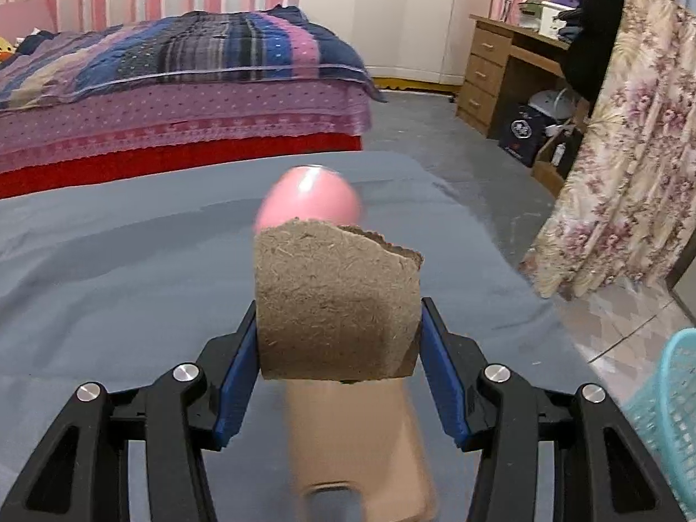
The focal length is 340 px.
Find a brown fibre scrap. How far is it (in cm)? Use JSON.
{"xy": [338, 294], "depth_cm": 10.6}
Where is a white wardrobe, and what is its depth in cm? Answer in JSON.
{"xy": [403, 13], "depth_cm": 219.9}
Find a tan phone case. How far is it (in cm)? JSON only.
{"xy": [354, 440], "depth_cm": 17.3}
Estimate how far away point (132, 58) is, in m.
0.90
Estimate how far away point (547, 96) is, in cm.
165.2
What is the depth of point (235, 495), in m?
0.14
